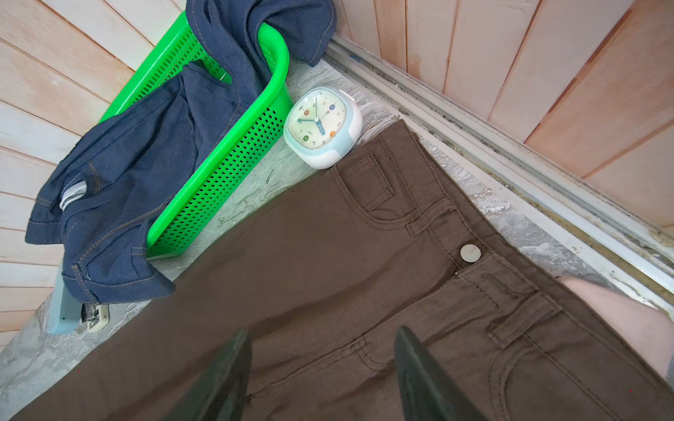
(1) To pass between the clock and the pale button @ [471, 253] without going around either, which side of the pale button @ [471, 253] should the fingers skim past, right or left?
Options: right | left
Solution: left
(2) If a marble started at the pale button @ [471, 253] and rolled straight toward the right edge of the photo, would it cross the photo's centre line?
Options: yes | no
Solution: no
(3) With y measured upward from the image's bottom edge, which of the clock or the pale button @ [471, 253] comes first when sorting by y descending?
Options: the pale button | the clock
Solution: the clock
